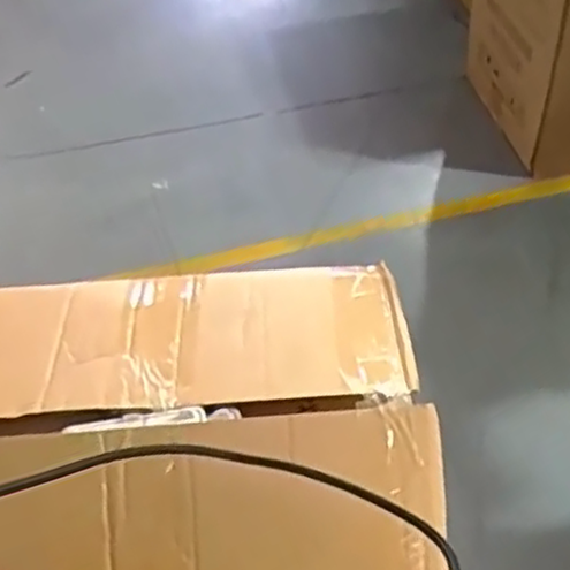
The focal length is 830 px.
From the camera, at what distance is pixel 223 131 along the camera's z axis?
1.72 m

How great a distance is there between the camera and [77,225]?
166.7 centimetres

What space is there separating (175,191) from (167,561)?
111.6 centimetres

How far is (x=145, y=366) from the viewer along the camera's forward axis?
0.79 metres

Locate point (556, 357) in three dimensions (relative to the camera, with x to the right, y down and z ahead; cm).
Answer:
(44.9, 12.0, 134.5)

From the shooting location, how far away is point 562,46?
140.0cm

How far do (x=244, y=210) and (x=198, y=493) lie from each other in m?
1.06

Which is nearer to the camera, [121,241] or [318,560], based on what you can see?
[318,560]

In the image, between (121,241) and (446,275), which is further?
(121,241)

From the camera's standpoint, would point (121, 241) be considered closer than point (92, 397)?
No

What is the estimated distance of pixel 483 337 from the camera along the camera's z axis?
54.35 inches

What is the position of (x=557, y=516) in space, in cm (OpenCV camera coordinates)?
(38.2, 32.4, 114.3)

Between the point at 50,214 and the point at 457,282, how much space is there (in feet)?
2.69

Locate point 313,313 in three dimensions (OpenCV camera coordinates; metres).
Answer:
(0.030, 0.029, 0.848)

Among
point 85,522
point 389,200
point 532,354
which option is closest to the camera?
point 85,522

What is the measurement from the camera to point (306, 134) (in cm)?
169.8

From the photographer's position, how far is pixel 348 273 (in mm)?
896

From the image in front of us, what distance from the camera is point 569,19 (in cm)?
136.8

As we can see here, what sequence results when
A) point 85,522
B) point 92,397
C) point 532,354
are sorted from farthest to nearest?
point 532,354 → point 92,397 → point 85,522

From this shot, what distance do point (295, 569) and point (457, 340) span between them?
0.80m

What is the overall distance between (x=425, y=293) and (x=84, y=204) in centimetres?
72.4

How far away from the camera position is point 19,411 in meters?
0.76

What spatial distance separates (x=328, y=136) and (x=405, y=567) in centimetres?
118.3
